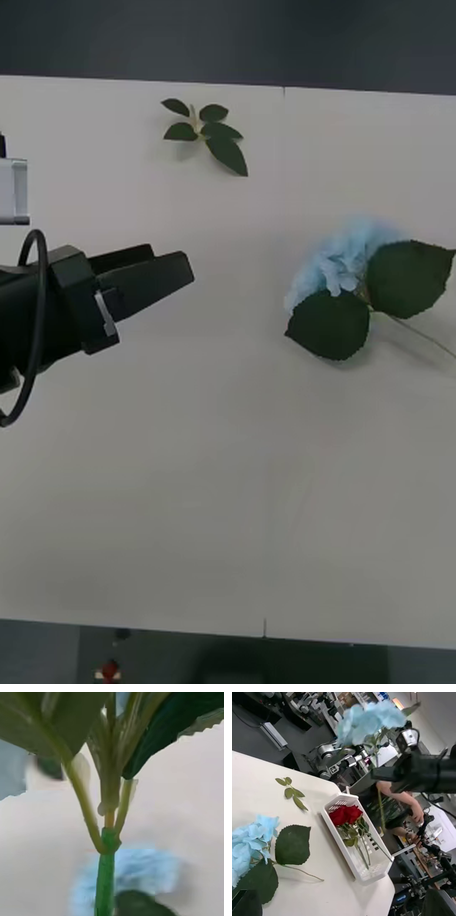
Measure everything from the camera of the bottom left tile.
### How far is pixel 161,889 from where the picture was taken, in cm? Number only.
35.6

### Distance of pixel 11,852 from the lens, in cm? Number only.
51.3

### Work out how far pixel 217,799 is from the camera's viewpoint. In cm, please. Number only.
37.7

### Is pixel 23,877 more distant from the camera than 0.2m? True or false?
True.

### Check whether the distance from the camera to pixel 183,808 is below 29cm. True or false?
False.

